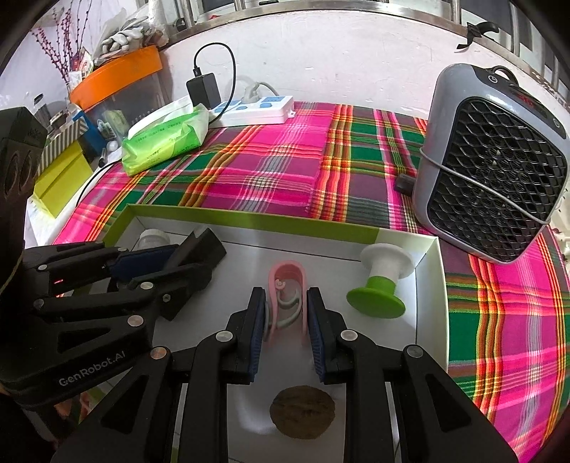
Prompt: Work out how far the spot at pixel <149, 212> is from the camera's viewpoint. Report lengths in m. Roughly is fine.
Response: Depth: 0.16 m.

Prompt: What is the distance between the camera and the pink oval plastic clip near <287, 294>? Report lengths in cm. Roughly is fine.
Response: The camera is 12 cm from the pink oval plastic clip near <287, 294>.

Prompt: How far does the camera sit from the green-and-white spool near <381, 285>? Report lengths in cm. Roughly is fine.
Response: Estimated at 10 cm.

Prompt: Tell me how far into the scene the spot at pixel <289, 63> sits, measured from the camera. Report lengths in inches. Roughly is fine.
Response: I'd say 13 in.

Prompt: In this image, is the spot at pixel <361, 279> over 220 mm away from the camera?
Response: no

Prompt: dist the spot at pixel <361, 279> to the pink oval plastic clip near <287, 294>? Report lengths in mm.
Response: ~49 mm

